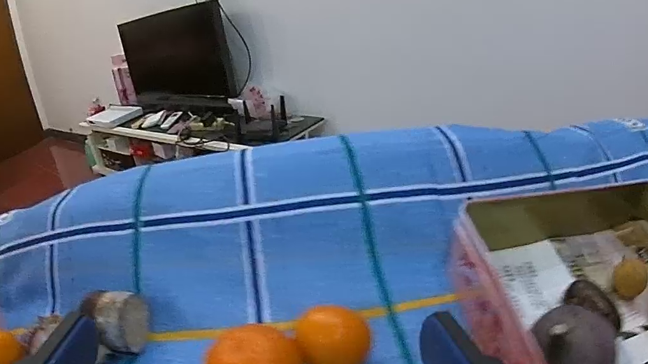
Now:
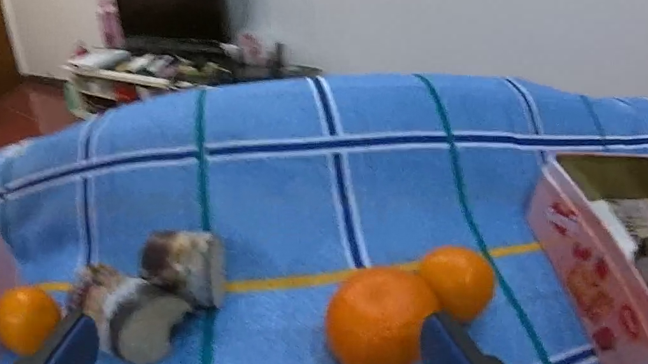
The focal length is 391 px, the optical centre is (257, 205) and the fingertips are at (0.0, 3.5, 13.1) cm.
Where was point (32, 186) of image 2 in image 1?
[14, 250]
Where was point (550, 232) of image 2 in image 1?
[461, 284]
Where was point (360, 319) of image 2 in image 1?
out of view
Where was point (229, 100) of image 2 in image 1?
[165, 176]
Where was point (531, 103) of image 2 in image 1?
[459, 150]
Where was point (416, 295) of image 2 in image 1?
[278, 351]
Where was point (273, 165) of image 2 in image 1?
[193, 234]
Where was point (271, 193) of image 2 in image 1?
[191, 257]
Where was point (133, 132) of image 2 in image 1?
[87, 207]
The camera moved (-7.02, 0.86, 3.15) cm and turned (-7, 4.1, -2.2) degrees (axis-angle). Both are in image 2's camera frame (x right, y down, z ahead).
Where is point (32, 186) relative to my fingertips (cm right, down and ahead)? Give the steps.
Match in image 1: (14, 250)
Lens distortion: too large to triangulate
Depth by eye ~ 23.7 cm
Right of the camera ~ -15.4 cm
Down from the camera ~ -1.3 cm
Offset = (right, down, depth) - fingertips = (-15.4, -1.3, 23.7) - (0.0, 3.5, 13.1) = (-15.4, -4.8, 10.6) cm
Between the fingers? no
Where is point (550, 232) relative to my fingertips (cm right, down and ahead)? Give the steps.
Match in image 1: (461, 284)
Lens distortion: too large to triangulate
Depth by eye ~ 18.2 cm
Right of the camera ~ 17.3 cm
Down from the camera ~ 1.6 cm
Offset = (right, down, depth) - fingertips = (17.3, 1.6, 18.2) - (0.0, 3.5, 13.1) = (17.3, -1.9, 5.1) cm
Between the fingers? no
